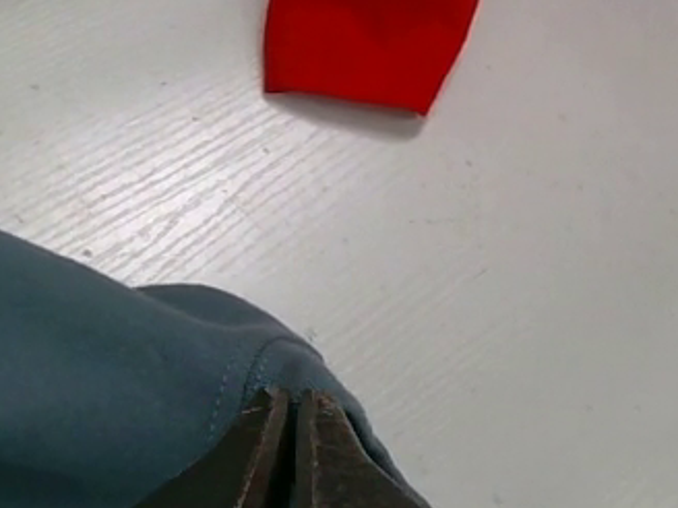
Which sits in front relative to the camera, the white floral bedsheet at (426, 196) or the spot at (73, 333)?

not found

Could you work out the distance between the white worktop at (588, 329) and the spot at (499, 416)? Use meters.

approx. 0.053 m

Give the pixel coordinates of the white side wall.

not in frame

